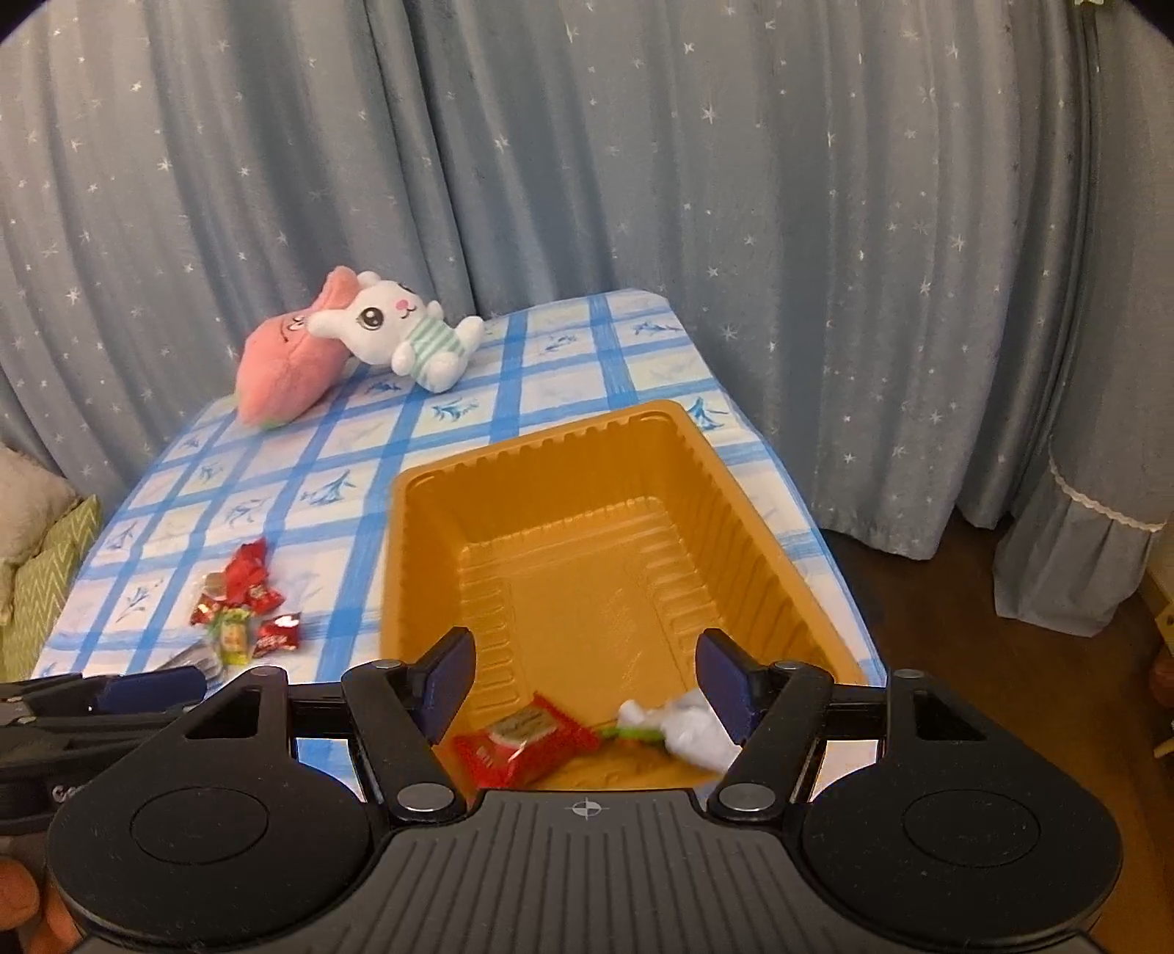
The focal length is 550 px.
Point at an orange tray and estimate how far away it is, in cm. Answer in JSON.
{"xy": [585, 548], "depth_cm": 38.1}
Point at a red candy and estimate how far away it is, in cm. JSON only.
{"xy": [523, 746], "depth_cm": 23.7}
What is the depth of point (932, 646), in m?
1.012
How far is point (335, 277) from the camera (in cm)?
54.1
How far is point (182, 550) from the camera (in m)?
0.469
